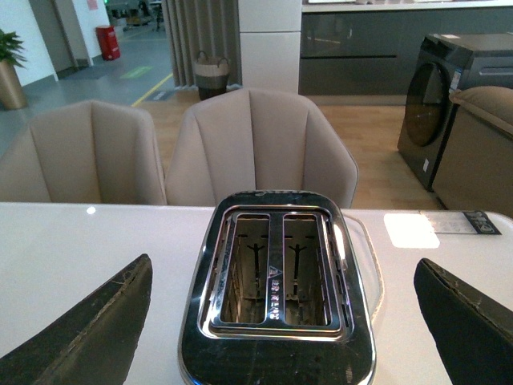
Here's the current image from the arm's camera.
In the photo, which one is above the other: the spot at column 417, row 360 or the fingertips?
the fingertips
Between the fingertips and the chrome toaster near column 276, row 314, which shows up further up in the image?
the fingertips
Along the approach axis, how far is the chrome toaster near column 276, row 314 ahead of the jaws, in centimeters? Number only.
9.8
